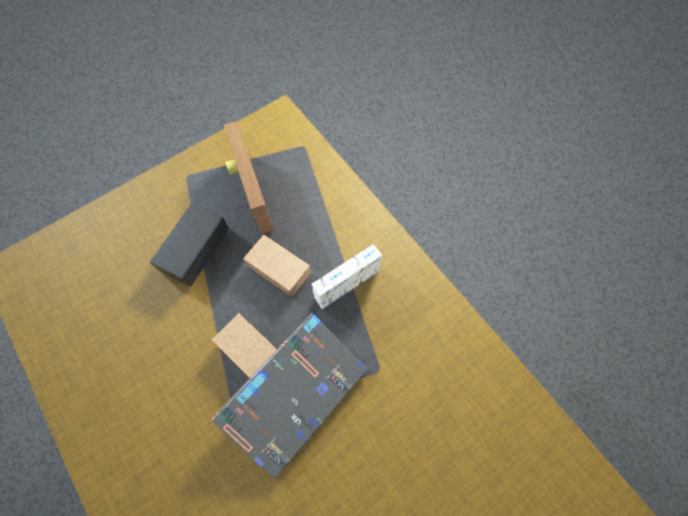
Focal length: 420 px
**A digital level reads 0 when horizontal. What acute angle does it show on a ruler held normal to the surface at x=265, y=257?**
90°.

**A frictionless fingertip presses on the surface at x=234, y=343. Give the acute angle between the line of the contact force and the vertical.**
0°.

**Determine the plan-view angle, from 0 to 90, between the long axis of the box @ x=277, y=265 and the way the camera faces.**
55°.

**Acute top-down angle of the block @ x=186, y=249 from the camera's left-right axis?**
64°.

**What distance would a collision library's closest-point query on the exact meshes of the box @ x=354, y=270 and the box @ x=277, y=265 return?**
29 millimetres.

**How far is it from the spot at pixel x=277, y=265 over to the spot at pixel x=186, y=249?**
135 millimetres.

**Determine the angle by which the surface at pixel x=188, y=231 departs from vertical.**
90°.

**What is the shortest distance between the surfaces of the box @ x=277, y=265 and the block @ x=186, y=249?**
59 millimetres.

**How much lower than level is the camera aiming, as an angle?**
68°.

